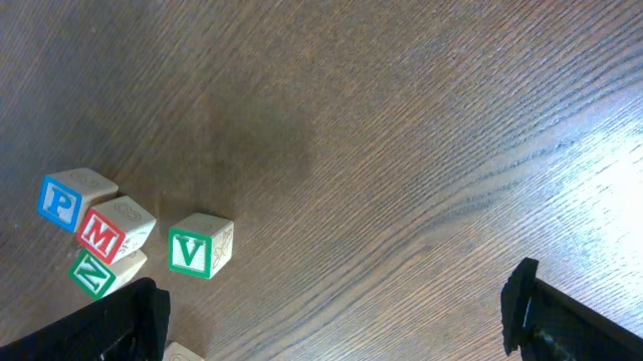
**dist the spot at 163,209 to the spot at 522,78 in m? No need to be exact.**
0.24 meters

**Distance of the spot at 366,148 from camera < 0.09 meters? Yes or no?**
No

**What depth does the camera see the spot at 522,78 at in m? No need to be exact.**
0.17 meters

**For this image, determine the depth of the spot at 163,209. Measure in m. No need to be exact.**
0.23 meters

**Give the depth of the spot at 329,309 relative to the camera. Measure in m. No need to be exact.**
0.23 meters

**How far does the camera sit from the spot at 31,95 in m? No need to be exact.**
0.24 meters

